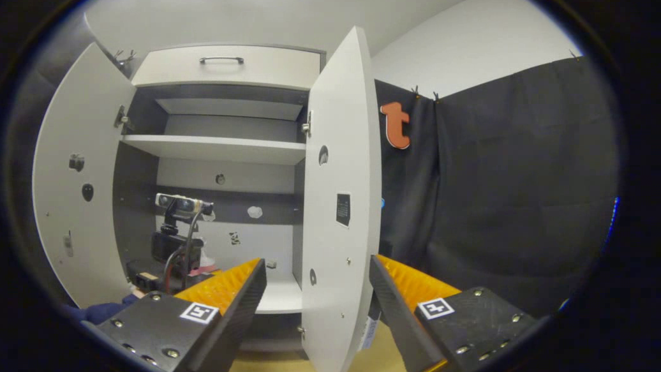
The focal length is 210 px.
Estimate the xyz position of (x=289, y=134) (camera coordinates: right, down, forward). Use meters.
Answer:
(-0.139, -0.199, 0.660)

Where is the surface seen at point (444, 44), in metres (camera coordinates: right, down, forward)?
(1.020, -1.326, 1.125)

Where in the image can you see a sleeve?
(97, 311)

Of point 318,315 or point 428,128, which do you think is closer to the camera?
point 318,315

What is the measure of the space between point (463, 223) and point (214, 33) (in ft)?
9.647

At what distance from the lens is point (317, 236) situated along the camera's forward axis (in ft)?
1.105

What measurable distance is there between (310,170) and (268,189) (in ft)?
0.943

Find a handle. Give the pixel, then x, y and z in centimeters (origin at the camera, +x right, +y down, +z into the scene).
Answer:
(221, 60), at (-26.8, -35.3, 36.1)

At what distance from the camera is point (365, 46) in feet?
0.721

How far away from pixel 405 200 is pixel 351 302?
0.850 metres

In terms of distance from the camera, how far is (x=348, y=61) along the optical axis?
24.6cm

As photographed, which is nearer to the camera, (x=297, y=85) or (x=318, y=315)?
(x=318, y=315)

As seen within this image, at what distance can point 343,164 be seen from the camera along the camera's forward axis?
0.255 m

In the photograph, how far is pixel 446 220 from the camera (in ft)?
3.188

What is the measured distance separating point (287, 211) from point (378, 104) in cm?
74.0

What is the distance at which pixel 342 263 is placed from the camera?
0.786 feet

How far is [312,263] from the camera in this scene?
0.361 metres

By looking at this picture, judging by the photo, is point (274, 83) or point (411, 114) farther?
point (411, 114)

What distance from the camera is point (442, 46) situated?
1.142 m
